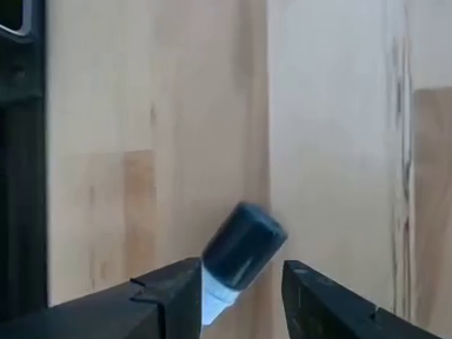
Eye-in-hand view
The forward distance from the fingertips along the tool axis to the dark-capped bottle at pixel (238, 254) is 13 mm.
